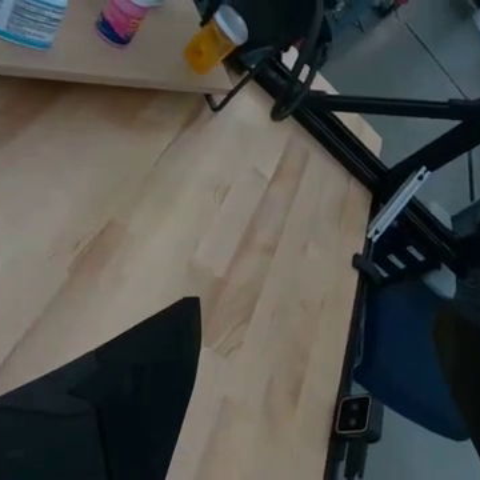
Depth-wise, along the approach, the white bottle located at <26, 19> lies in front of the fingers by 30.8 centimetres.
Aligning the claw with the white bottle located at <26, 19> in the end effector's frame takes 22.8 centimetres left and 11.1 centimetres up.
